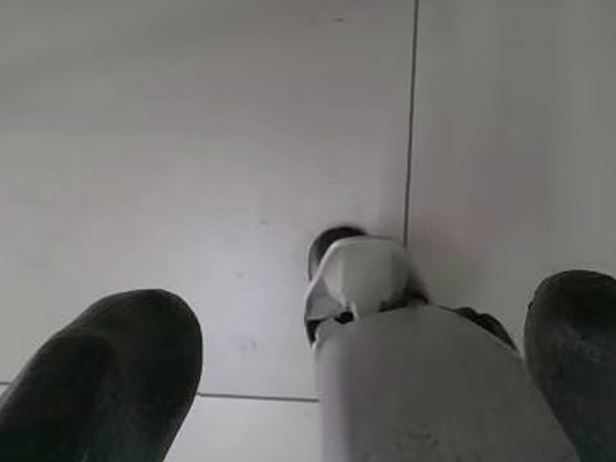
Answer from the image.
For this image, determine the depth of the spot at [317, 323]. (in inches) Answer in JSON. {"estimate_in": 13.1}
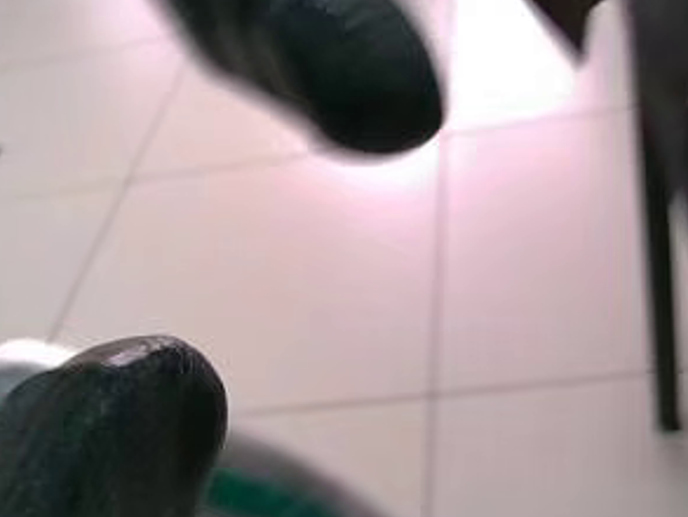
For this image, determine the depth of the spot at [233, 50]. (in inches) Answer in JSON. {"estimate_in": 4.8}
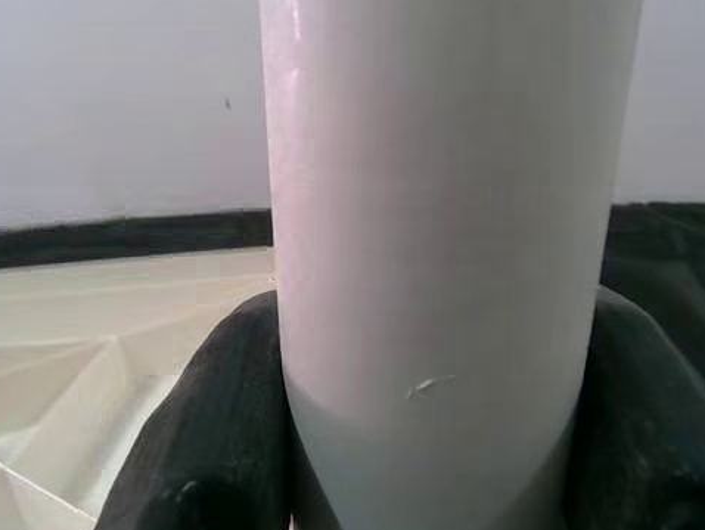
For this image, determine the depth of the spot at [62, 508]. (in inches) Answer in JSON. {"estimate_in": 9.8}
